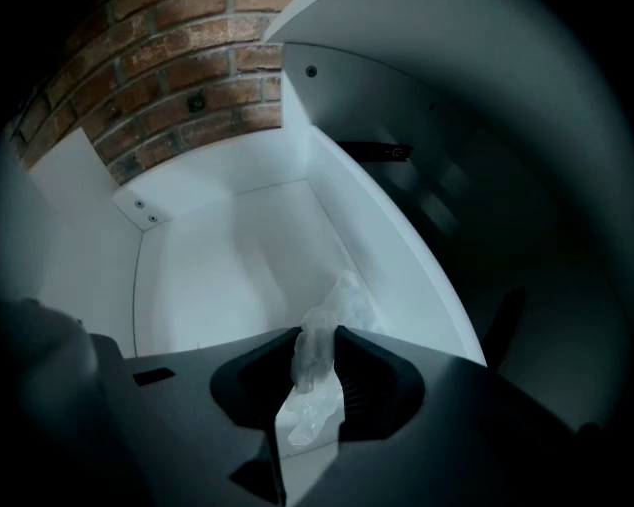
From the camera's point of view, which is nearer: the surface at <222, 278> or the surface at <199, 209>? Return JSON.
Answer:
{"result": "surface at <222, 278>"}
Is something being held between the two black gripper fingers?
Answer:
Yes, a crumpled, see-through item is held between them.
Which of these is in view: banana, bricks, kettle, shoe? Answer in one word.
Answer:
Bricks
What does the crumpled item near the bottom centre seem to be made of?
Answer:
It seems to be made of thin, clear plastic.
I'm checking: the open white drawer located at <221, 262> further than 30 cm from the camera? Return JSON.
Answer:
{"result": false}
Say which is nearer to the lens: the surface at <250, 212> or the surface at <257, 322>. Return JSON.
Answer:
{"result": "surface at <257, 322>"}
